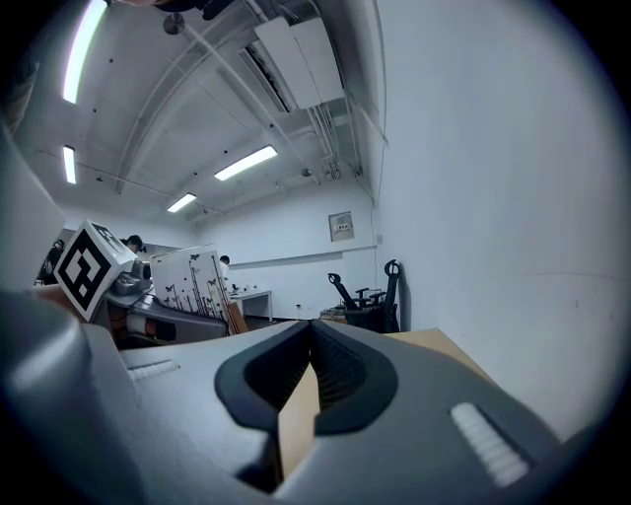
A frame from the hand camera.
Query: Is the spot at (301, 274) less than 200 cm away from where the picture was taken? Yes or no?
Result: No
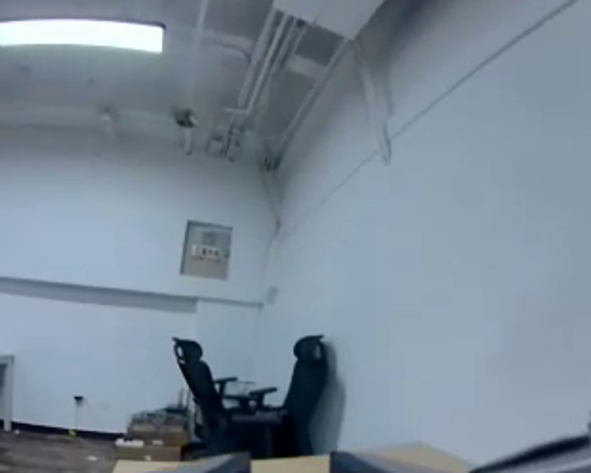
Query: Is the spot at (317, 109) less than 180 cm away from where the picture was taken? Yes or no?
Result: No
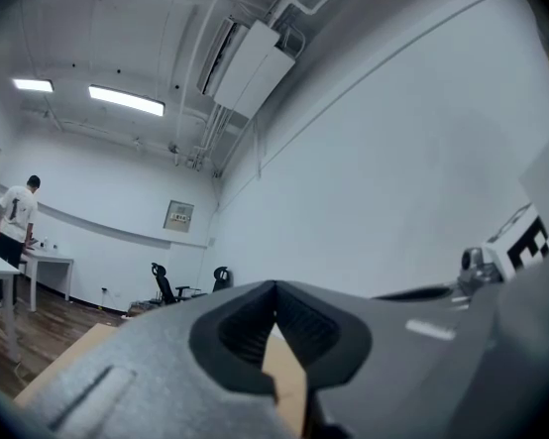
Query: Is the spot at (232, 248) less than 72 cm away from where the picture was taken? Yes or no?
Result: No
